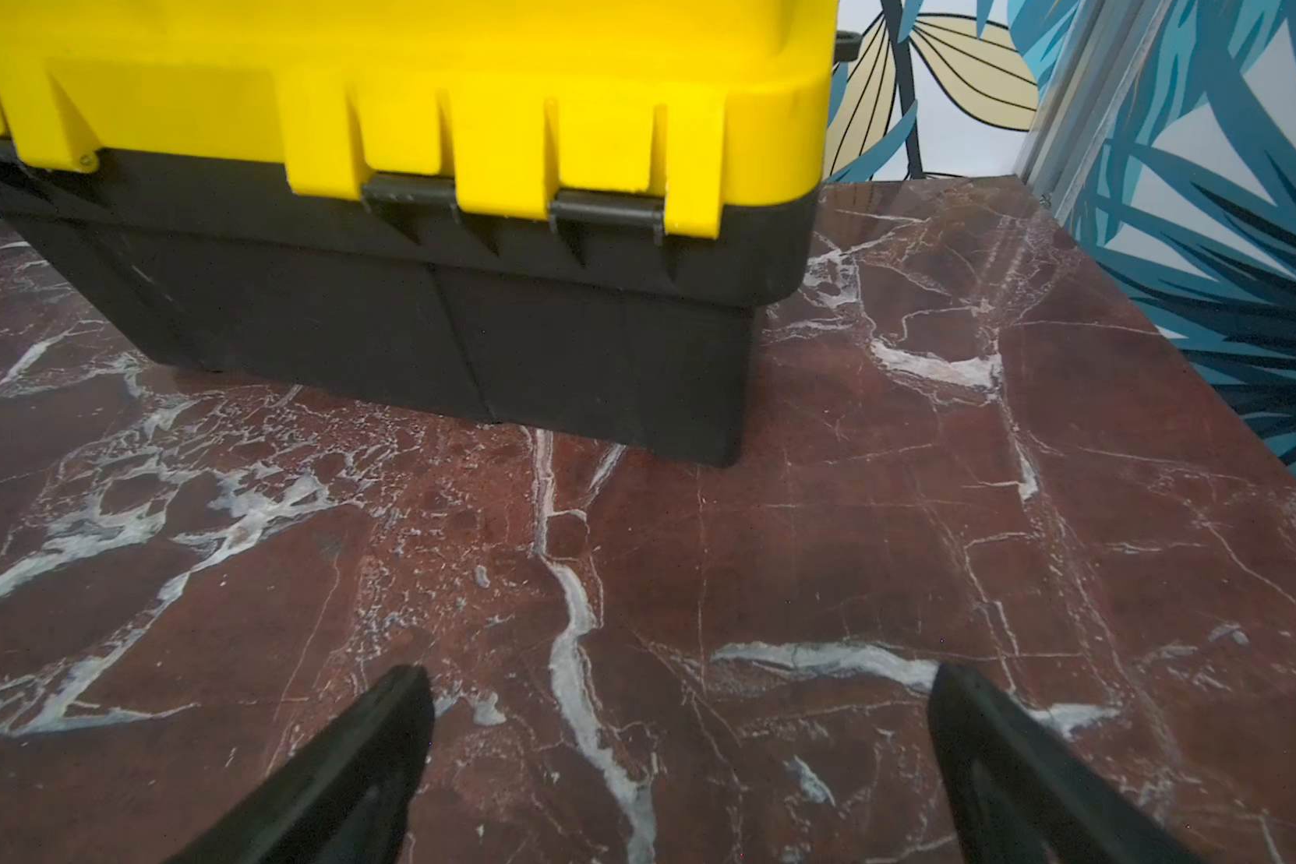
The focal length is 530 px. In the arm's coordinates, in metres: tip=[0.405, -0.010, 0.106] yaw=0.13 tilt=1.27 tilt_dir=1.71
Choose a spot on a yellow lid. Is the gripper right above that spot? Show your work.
Yellow lid: at (521, 62)
Going straight down, the gripper lands at: (688, 809)
Offset right in the image ≈ -0.036 m
Offset up in the image ≈ 0.105 m
Image right, in the arm's axes = (cos(yaw), sin(yaw)) = (cos(0.13), sin(0.13)) = (0.992, 0.130)
Image up, in the arm's axes = (-sin(yaw), cos(yaw)) = (-0.130, 0.992)
Move = offset right * image right + offset up * image up = -0.036 * (0.992, 0.130) + 0.105 * (-0.130, 0.992) = (-0.049, 0.099) m
Target = tip + move = (0.405, -0.010) + (-0.049, 0.099) = (0.356, 0.089) m
Distance to move = sqrt((-0.049)^2 + 0.099^2) = 0.110 m
Lined up (within 0.02 m)? 0.110 >= 0.02, so no
